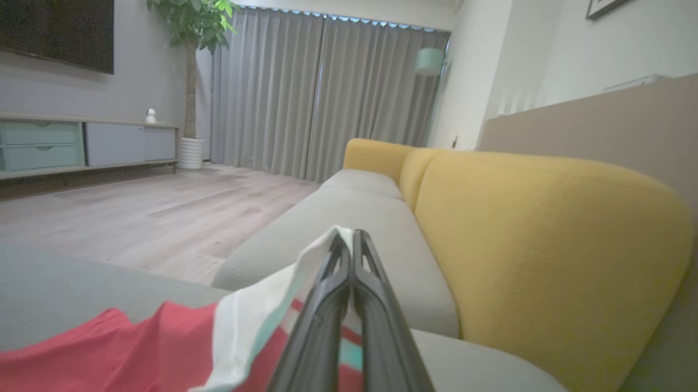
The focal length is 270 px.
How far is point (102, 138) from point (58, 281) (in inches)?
87.37

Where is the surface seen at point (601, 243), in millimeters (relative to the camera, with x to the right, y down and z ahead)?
(407, 41, 423)

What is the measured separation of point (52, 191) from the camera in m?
1.743

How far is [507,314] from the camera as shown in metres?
0.496

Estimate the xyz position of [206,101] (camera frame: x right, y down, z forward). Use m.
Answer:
(-1.889, -1.537, 3.511)

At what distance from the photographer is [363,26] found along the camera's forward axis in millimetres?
3197

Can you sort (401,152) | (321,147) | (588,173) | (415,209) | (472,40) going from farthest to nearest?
(321,147) → (401,152) → (472,40) → (415,209) → (588,173)

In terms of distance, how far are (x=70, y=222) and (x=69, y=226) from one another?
0.051 metres

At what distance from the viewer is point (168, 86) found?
2783 millimetres

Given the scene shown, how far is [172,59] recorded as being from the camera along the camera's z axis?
2779 millimetres

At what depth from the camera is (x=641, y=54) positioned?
0.871 metres

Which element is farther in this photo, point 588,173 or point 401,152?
point 401,152

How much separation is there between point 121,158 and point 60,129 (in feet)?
1.638

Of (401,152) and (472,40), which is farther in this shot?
(401,152)

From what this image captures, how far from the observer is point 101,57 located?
80.27 inches

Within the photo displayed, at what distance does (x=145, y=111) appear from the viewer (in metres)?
2.562

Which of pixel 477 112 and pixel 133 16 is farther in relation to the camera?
pixel 133 16

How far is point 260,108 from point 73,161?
2.221 metres

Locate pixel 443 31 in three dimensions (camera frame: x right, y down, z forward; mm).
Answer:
(1100, -2188, 3097)

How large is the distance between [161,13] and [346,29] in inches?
76.88

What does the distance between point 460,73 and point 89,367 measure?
2.833 m

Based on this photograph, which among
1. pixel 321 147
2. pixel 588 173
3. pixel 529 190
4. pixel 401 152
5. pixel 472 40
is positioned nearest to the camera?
pixel 588 173

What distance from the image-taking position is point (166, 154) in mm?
2614
